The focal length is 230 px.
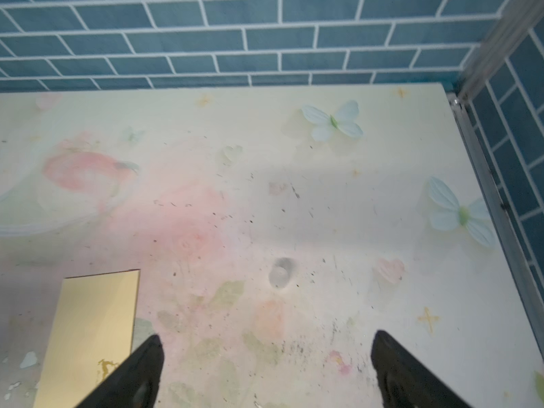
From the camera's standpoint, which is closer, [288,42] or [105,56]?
[288,42]

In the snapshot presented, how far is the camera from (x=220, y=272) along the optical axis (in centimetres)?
31.9

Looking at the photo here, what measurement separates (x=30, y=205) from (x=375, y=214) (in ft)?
1.847

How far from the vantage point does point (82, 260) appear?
1.083 ft

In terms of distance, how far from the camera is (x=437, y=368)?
26.8 cm

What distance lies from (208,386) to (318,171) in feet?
1.049

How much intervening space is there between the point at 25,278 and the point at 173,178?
0.251 m

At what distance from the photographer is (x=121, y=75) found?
0.487m

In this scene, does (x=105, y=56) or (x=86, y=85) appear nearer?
(x=105, y=56)

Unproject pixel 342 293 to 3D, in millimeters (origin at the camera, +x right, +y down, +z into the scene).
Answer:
(93, 112, 305)

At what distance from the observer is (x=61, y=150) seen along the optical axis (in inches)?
16.49

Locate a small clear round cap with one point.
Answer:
(282, 273)

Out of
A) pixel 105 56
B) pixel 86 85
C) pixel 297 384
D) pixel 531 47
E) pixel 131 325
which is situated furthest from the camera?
pixel 86 85

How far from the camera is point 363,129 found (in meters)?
0.421

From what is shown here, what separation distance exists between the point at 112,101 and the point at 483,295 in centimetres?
69.5

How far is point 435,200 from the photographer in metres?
0.360

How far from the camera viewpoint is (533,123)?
36.9 cm

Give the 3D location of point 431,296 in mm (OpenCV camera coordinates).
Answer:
(207, 113, 302)
